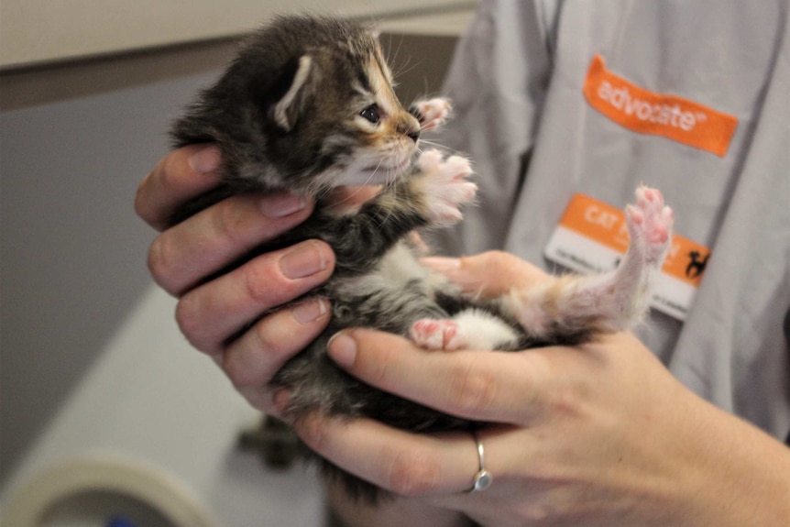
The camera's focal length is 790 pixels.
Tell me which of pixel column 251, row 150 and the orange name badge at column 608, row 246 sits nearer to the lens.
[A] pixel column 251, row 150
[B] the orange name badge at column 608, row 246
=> A
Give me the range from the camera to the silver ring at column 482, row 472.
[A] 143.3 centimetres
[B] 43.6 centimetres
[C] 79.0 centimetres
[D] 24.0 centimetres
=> D
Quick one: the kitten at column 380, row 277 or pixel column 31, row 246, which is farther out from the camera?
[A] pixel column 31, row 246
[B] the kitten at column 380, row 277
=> A
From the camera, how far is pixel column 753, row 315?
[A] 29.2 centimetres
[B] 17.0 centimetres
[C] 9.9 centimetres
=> A
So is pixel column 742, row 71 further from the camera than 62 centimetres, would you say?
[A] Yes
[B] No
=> B
